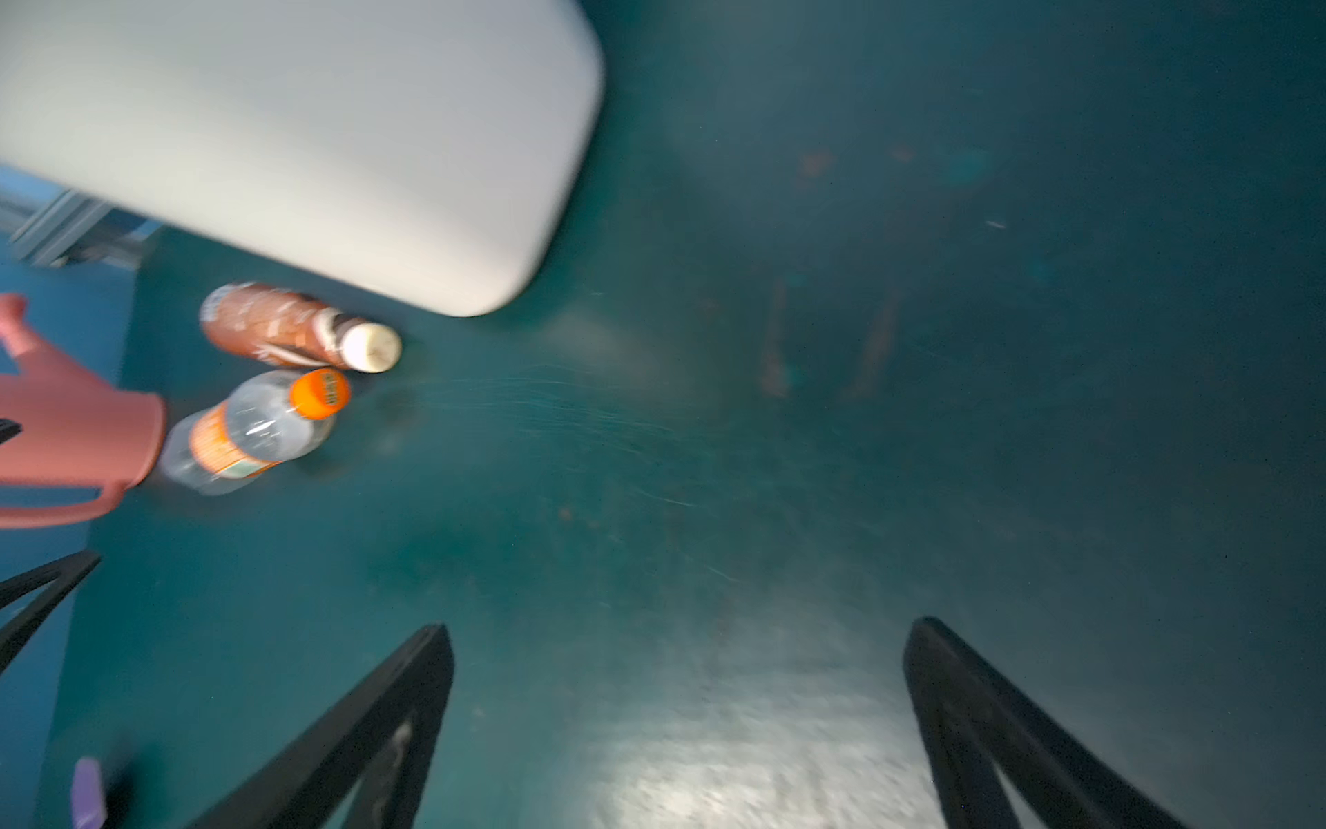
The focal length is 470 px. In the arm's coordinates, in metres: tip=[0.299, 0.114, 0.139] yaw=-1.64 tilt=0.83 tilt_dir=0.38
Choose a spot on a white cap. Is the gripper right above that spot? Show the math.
White cap: at (370, 343)
Where the gripper would land: (785, 573)
Gap right in the image ≈ -0.273 m
Gap up in the image ≈ 0.133 m
Image right, in the arm's axes = (cos(yaw), sin(yaw)) = (cos(-1.64), sin(-1.64)) = (-0.069, -0.998)
Image up, in the arm's axes = (-sin(yaw), cos(yaw)) = (0.998, -0.069)
Move = gap right * image right + gap up * image up = -0.273 * (-0.069, -0.998) + 0.133 * (0.998, -0.069) = (0.152, 0.263) m
Target = tip + move = (0.299, 0.114) + (0.152, 0.263) = (0.451, 0.377) m
Length of the move = sqrt(0.152^2 + 0.263^2) = 0.304 m
Lined up (within 0.02 m)? 0.304 >= 0.02, so no
